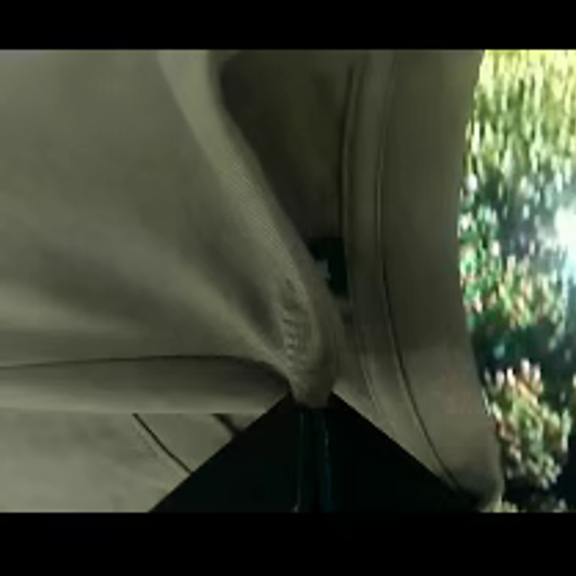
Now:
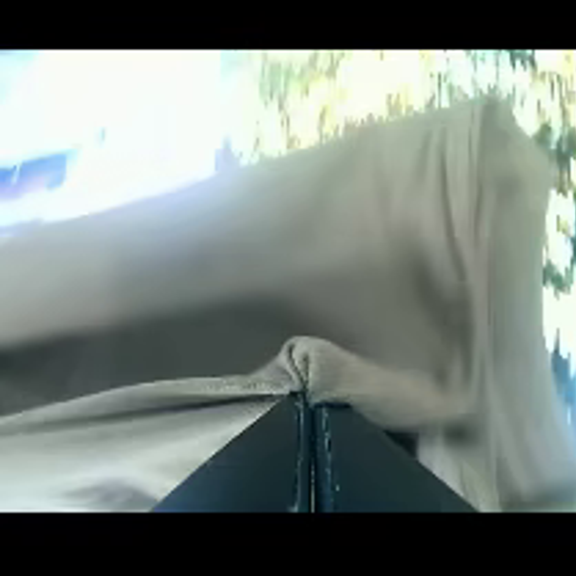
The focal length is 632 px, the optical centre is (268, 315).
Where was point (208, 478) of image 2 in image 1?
on the gripper
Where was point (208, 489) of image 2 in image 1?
on the gripper
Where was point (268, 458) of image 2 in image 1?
on the gripper
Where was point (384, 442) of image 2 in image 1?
on the gripper
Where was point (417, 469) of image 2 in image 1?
on the gripper
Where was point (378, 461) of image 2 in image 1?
on the gripper
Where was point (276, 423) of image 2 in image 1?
on the gripper
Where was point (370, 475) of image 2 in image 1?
on the gripper
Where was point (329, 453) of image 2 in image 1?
on the gripper
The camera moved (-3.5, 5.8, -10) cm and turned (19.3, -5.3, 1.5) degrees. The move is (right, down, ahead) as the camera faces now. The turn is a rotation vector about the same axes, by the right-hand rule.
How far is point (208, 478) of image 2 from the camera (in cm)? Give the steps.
Same point in image 1: it moves with the camera, so can't triangulate
Depth by eye ≈ 11.0 cm
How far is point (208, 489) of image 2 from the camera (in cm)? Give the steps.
Same point in image 1: it moves with the camera, so can't triangulate
Depth by eye ≈ 10.5 cm
